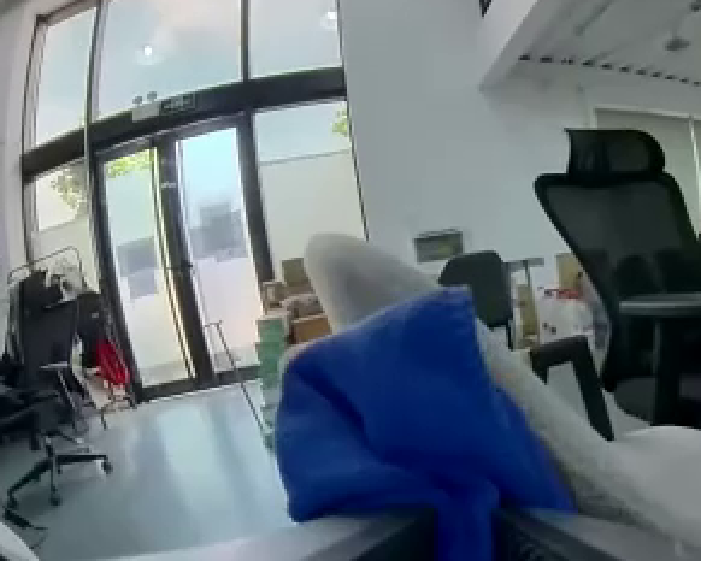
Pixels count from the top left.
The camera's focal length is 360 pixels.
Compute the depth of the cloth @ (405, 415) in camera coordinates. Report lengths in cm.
9.9
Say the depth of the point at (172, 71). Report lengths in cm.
339.8
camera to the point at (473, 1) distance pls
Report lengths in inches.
115.3
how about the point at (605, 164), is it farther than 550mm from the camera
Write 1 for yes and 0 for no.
1
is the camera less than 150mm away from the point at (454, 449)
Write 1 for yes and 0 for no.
1
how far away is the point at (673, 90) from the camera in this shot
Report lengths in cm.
281.9
